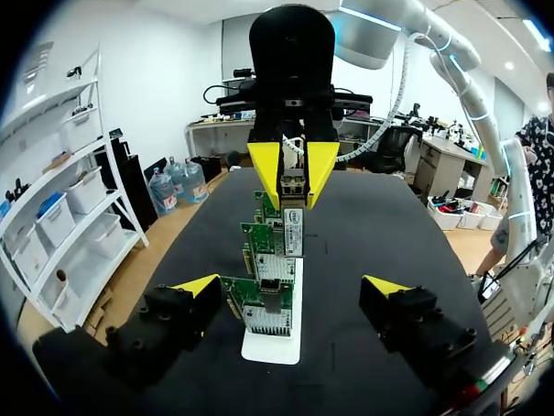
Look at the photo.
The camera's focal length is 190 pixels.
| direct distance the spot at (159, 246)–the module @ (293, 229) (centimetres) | 167.1 |
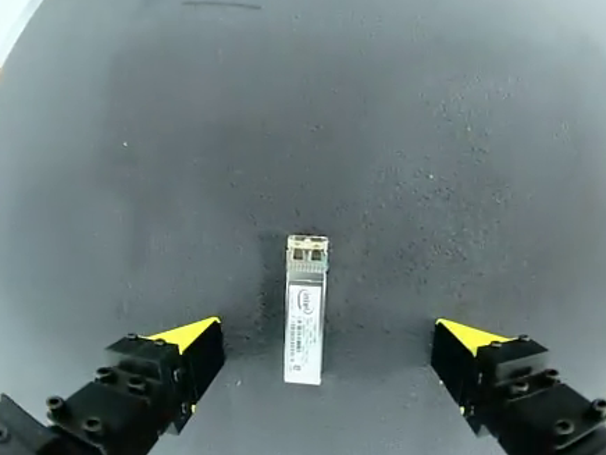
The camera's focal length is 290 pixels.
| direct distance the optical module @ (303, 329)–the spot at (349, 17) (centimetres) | 13.6 |
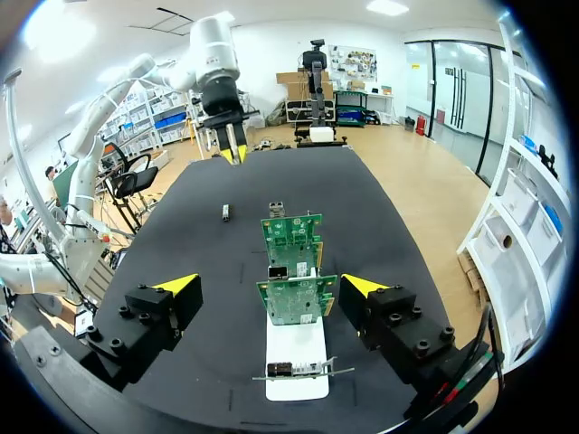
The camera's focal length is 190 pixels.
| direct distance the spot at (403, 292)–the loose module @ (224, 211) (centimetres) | 42.6 |
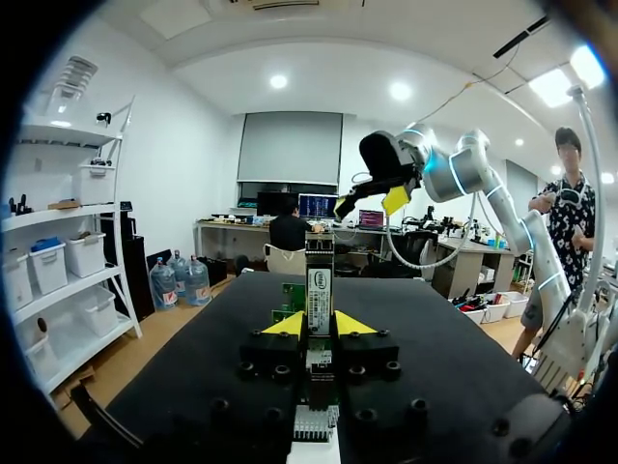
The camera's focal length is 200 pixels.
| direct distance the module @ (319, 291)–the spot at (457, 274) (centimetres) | 205.3 |
